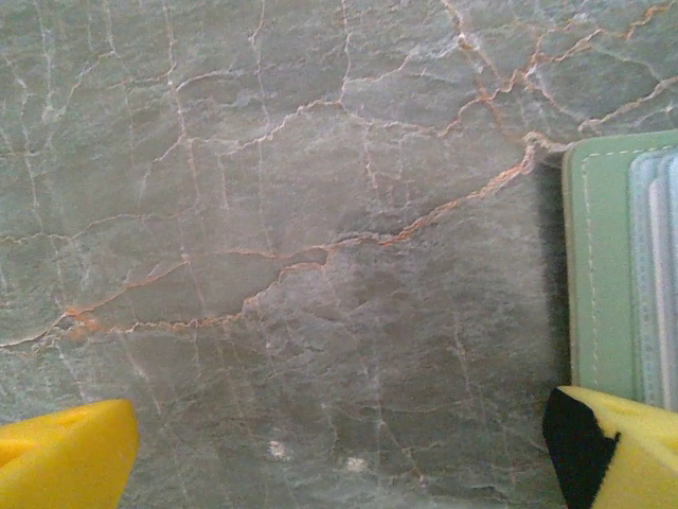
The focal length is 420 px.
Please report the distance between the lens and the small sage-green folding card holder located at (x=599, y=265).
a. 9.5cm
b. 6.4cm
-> a. 9.5cm
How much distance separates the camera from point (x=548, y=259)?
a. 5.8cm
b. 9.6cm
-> b. 9.6cm
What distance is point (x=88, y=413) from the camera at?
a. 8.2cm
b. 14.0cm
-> a. 8.2cm
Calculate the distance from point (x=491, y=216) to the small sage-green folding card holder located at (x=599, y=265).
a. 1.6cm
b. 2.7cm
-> b. 2.7cm
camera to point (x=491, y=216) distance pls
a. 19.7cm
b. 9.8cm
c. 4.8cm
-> b. 9.8cm
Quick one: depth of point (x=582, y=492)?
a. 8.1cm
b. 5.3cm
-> a. 8.1cm
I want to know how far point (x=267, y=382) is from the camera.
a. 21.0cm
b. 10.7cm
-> b. 10.7cm
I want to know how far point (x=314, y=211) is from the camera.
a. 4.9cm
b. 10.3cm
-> b. 10.3cm
